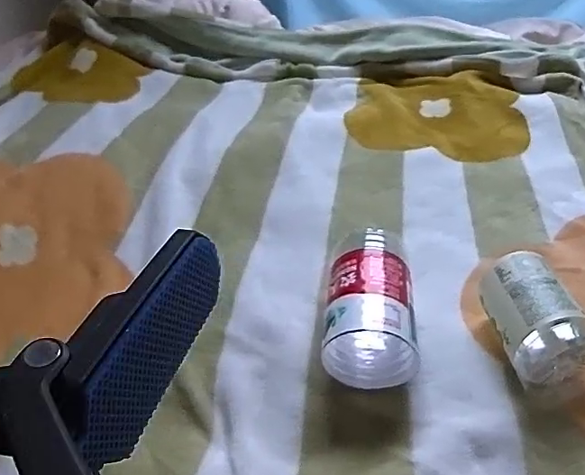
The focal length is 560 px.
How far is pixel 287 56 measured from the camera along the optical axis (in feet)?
2.703

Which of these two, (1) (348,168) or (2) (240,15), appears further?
(2) (240,15)

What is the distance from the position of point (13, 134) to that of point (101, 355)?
614mm

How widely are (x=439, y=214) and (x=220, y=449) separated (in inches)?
12.57

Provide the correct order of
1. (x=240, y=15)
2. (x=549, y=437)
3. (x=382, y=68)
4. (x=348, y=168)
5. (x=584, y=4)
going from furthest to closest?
(x=584, y=4), (x=240, y=15), (x=382, y=68), (x=348, y=168), (x=549, y=437)

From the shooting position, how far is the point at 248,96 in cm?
75.1

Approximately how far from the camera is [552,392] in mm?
346

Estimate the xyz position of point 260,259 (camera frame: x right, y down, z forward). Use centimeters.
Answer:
(-3.0, 2.0, 50.8)

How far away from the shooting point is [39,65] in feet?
2.486

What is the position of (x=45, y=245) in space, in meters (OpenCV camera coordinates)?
(-0.232, 0.022, 0.486)

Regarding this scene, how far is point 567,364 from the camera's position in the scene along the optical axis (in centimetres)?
33.9

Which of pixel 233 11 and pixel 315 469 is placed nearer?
pixel 315 469

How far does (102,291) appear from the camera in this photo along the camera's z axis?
1.549 feet

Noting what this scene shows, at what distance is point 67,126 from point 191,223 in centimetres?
21.6

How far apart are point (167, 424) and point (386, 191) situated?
1.113ft

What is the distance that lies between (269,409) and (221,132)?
389 mm

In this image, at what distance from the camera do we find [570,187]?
547 mm

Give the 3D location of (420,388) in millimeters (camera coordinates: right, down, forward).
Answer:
(82, 108, 374)

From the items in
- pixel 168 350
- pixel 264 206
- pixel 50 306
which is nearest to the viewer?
pixel 168 350

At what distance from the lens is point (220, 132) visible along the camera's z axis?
0.670 metres

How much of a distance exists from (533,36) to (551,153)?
417mm

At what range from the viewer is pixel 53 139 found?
0.600m

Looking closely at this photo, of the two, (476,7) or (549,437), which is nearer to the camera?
(549,437)
